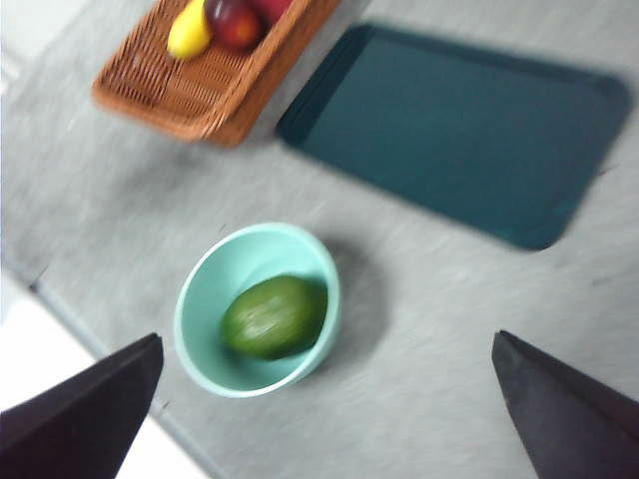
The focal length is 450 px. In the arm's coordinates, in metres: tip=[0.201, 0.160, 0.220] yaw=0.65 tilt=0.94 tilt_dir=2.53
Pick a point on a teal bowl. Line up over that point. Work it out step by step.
Teal bowl: pixel (205, 300)
Spot straight below the gripper: (445, 428)
Error right in the picture ~ -0.157 m
Error up in the picture ~ 0.086 m
Picture right, in the arm's axes = (cos(yaw), sin(yaw)) = (cos(0.65), sin(0.65)) = (0.796, 0.605)
Picture up, in the arm's axes = (-sin(yaw), cos(yaw)) = (-0.605, 0.796)
Move = error right * picture right + error up * picture up = -0.157 * (0.796, 0.605) + 0.086 * (-0.605, 0.796) = (-0.177, -0.027) m
Goal = tip + move = (0.201, 0.160) + (-0.177, -0.027) = (0.024, 0.133) m
Distance to move = sqrt((-0.177)**2 + (-0.027)**2) = 0.179 m
Lined up to begin with (within 0.02 m)? 0.179 >= 0.02, so no
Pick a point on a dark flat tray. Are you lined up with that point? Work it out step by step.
Dark flat tray: pixel (459, 124)
Spot straight below the gripper: (445, 428)
Error right in the picture ~ 0.040 m
Error up in the picture ~ 0.230 m
Picture right, in the arm's axes = (cos(yaw), sin(yaw)) = (cos(0.65), sin(0.65)) = (0.796, 0.605)
Picture up, in the arm's axes = (-sin(yaw), cos(yaw)) = (-0.605, 0.796)
Move = error right * picture right + error up * picture up = 0.040 * (0.796, 0.605) + 0.230 * (-0.605, 0.796) = (-0.107, 0.207) m
Goal = tip + move = (0.201, 0.160) + (-0.107, 0.207) = (0.094, 0.367) m
Distance to move = sqrt((-0.107)**2 + 0.207**2) = 0.233 m
Lined up (within 0.02 m)? 0.233 >= 0.02, so no
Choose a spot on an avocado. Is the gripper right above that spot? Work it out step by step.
Avocado: pixel (272, 315)
Spot straight below the gripper: (445, 428)
Error right in the picture ~ -0.095 m
Error up in the picture ~ 0.065 m
Picture right, in the arm's axes = (cos(yaw), sin(yaw)) = (cos(0.65), sin(0.65)) = (0.796, 0.605)
Picture up, in the arm's axes = (-sin(yaw), cos(yaw)) = (-0.605, 0.796)
Move = error right * picture right + error up * picture up = -0.095 * (0.796, 0.605) + 0.065 * (-0.605, 0.796) = (-0.115, -0.006) m
Goal = tip + move = (0.201, 0.160) + (-0.115, -0.006) = (0.086, 0.154) m
Distance to move = sqrt((-0.115)**2 + (-0.006)**2) = 0.115 m
Lined up (within 0.02 m)? 0.115 >= 0.02, so no
